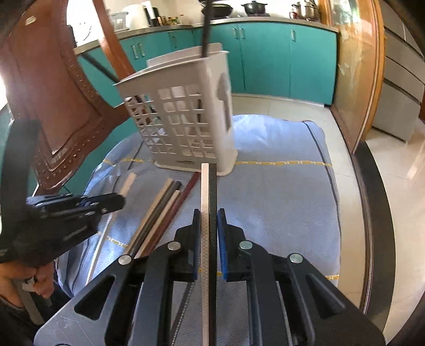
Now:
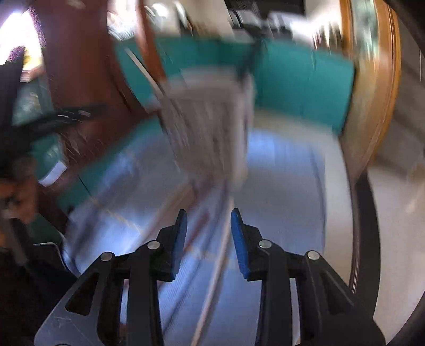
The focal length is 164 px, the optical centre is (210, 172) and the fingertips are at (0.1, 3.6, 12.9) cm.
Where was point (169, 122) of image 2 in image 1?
[136, 116]
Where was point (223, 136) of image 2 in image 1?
[198, 119]
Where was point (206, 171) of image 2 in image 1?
[191, 168]
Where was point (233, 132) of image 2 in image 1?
[207, 107]
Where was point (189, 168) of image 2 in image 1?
[171, 168]
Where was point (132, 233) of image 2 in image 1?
[116, 249]
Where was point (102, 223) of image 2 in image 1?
[87, 243]
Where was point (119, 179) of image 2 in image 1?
[100, 193]
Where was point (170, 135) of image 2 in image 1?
[141, 131]
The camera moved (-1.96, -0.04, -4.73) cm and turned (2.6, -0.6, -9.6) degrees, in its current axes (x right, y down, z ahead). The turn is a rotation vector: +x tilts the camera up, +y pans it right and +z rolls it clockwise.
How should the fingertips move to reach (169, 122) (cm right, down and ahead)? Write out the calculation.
In image 1: (136, 116)
Lens distortion: too large to triangulate
Estimated depth ≈ 25.4 cm
Right of the camera ≈ -6.7 cm
Down from the camera ≈ -8.3 cm
From the fingertips = (right, down, depth) - fingertips = (-6.7, -8.3, 25.4) - (0.1, 3.6, 12.9) = (-6.8, -11.9, 12.5) cm
Between the fingers? no
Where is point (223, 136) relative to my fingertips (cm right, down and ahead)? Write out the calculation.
In image 1: (198, 119)
Lens distortion: small
Without the rotation = (198, 119) rotated by (-2.6, 0.6, 9.6) degrees = (208, 126)
Disparity in x = 208 - 223 = -15 px
Pixels from centre = 208 - 210 = -2 px
Depth = (focal length × move right - pixels from centre × move ahead) / disparity = (164 × (-1.96) - (-2) × (-4.73)) / (-15) = (-321.44 - 9.46) / (-15) = -330.9 / (-15) = 22.1 cm
Right of the camera = (x - centre x) × depth / focal length = (223 - 210) × 22.1 / 164 = 1.8 cm
Down from the camera = (y - centre y) × depth / focal length = (136 - 172) × 22.1 / 164 = -4.9 cm
From the fingertips = (right, down, depth) - fingertips = (1.8, -4.9, 22.1) - (0.1, 3.6, 12.9) = (1.7, -8.5, 9.2) cm
Between the fingers? no
